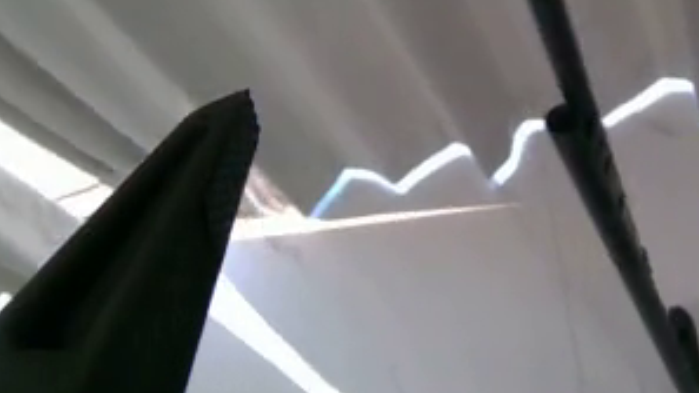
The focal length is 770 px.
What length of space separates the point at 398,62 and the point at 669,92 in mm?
499

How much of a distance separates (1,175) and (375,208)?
711mm

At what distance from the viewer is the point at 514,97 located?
1.370 m

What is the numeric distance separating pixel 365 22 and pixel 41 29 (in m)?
0.504

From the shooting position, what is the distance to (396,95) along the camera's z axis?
4.419 ft

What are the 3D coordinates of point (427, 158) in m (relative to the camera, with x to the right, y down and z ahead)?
(0.154, -0.073, 1.478)

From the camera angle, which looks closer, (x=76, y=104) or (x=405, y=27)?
(x=405, y=27)

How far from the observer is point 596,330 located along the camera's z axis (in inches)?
46.24

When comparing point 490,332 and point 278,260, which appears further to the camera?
point 278,260

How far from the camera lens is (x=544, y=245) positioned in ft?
4.261

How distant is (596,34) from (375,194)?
0.543 metres

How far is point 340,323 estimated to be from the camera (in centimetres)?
141.6

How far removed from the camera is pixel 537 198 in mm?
1354

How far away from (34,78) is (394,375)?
78.4 cm

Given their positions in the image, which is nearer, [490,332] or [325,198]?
[490,332]

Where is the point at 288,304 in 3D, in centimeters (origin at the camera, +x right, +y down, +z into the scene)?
(-10.6, 20.0, 149.6)

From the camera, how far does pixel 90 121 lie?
1.472 metres

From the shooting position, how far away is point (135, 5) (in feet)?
3.925

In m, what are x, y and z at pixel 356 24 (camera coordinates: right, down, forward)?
(0.014, -0.275, 1.222)

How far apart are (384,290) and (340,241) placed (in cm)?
16.2

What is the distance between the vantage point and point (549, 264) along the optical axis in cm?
127.4
